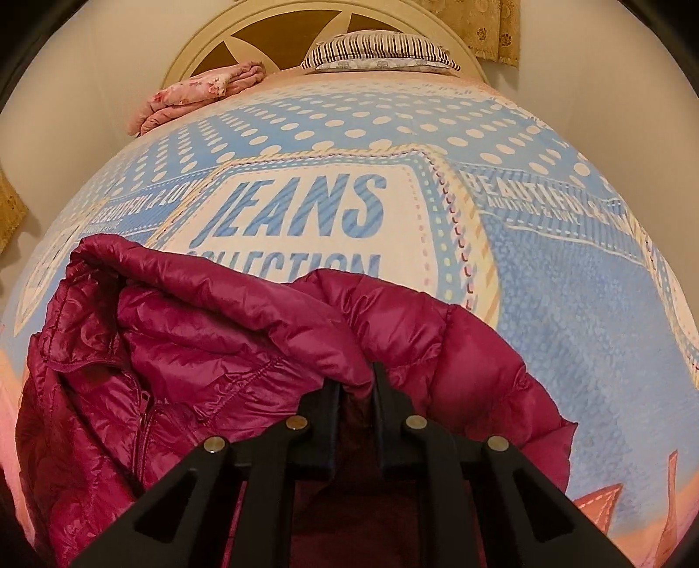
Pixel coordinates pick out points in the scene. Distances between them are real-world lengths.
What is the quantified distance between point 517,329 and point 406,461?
0.12 meters

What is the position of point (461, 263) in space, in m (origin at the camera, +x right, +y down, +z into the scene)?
(0.075, -0.025, 0.176)

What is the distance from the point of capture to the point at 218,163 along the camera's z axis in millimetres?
308

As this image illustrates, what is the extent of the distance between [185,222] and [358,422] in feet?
0.85

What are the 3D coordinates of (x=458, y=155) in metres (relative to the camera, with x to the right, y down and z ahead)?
(0.128, -0.175, 0.275)

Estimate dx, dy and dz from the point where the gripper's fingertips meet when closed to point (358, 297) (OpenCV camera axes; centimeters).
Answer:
(0.1, -3.7, 0.2)

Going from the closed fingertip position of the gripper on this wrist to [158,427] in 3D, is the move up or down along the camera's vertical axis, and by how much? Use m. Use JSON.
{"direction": "down", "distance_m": 0.033}

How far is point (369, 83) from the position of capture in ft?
1.86

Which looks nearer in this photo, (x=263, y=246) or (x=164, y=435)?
(x=164, y=435)

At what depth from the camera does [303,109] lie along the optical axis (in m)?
0.42

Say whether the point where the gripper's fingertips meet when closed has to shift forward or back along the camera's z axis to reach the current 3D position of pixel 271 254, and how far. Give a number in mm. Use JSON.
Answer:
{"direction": "forward", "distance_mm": 64}

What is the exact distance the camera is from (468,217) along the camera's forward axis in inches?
7.88

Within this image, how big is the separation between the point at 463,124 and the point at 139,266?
0.47 m

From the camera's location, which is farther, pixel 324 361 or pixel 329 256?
pixel 329 256

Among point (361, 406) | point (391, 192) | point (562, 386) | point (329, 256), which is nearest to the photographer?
point (361, 406)

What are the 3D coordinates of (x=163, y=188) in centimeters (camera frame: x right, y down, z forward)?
(-28.3, -16.5, 29.8)

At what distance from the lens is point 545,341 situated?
5.47 inches

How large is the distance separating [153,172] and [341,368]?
516mm

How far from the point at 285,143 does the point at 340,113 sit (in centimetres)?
14.2

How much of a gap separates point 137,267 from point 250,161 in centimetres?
24.1

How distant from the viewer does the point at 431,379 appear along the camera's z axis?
0.371 feet

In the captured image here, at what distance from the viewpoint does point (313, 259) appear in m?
0.19

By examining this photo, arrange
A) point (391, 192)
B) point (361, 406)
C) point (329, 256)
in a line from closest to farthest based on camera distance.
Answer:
1. point (361, 406)
2. point (329, 256)
3. point (391, 192)

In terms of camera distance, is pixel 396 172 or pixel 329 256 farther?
pixel 396 172

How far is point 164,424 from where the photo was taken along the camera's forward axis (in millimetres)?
106

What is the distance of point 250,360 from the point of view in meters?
0.12

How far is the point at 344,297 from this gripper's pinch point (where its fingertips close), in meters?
0.04
